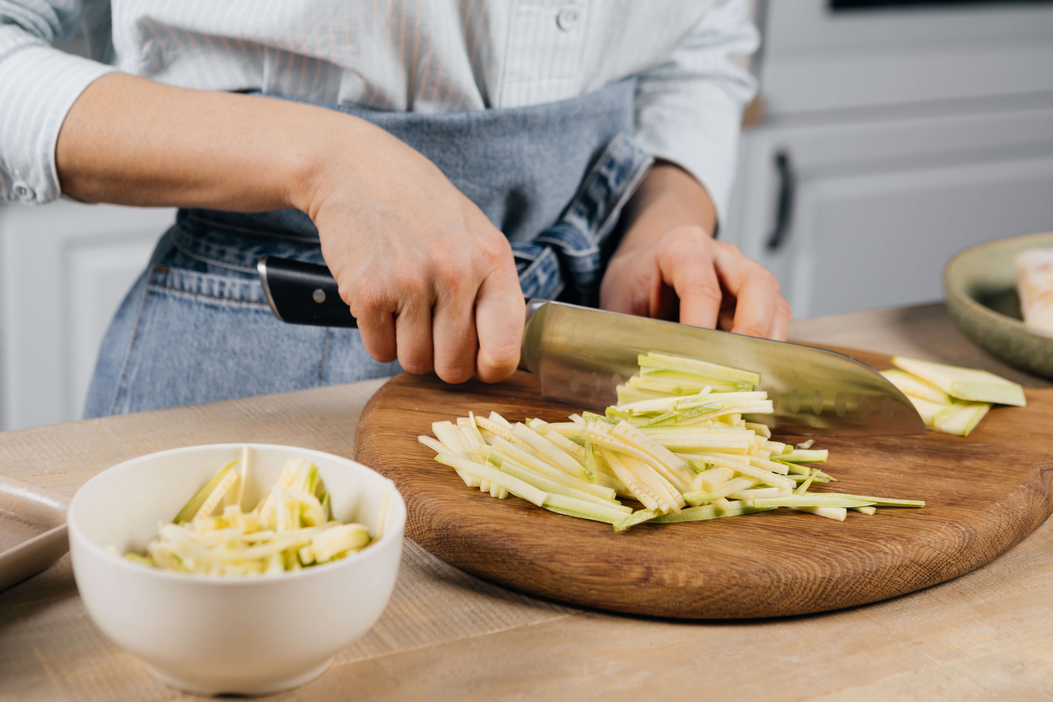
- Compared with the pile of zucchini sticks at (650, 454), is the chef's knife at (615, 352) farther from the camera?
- yes
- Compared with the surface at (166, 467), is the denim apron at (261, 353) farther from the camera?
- yes
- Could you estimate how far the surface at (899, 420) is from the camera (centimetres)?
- 70.7 centimetres
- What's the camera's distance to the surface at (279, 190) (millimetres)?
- 697 millimetres
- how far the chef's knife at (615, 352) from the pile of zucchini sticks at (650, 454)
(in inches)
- 4.3 inches
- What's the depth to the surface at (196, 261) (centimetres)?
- 79.7 centimetres
